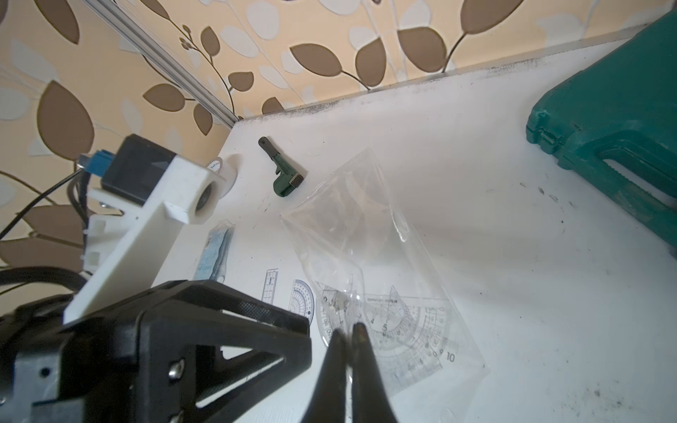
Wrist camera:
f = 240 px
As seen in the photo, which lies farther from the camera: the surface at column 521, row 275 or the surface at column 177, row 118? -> the surface at column 177, row 118
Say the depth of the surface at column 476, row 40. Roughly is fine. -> 16 in
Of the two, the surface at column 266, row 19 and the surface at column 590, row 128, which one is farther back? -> the surface at column 266, row 19
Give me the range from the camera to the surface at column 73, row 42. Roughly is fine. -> 20 in
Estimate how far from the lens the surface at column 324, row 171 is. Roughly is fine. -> 19 in
